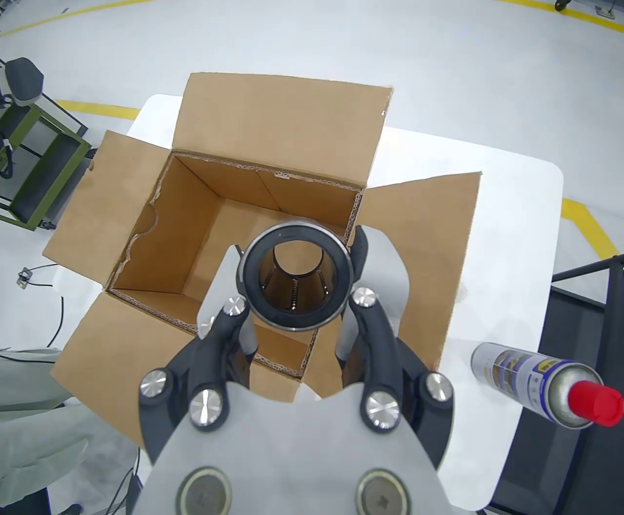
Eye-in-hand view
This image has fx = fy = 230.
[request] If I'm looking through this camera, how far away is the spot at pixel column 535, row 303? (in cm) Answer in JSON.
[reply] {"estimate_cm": 33.9}
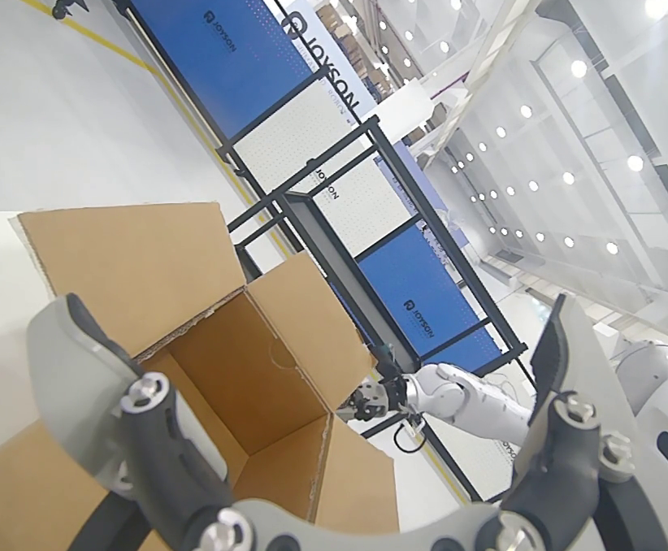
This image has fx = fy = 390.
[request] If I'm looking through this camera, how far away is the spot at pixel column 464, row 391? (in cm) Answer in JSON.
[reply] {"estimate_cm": 76.5}
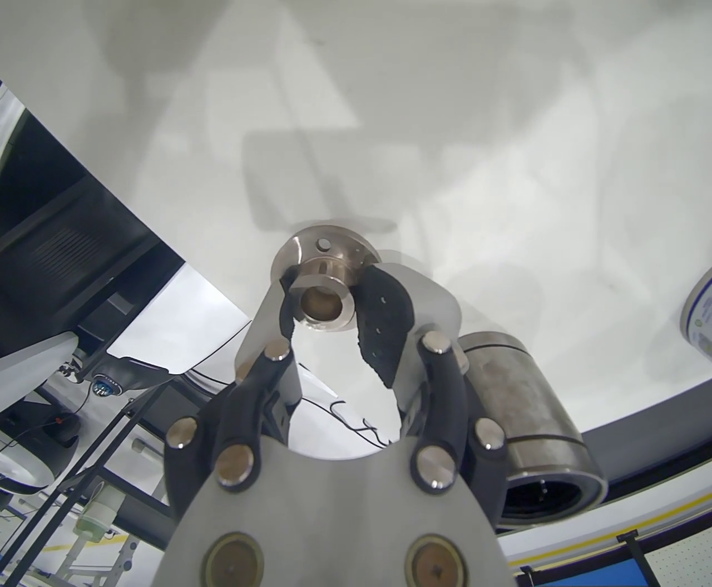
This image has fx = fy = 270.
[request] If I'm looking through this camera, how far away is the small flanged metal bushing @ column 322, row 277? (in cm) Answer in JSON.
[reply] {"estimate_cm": 11.1}
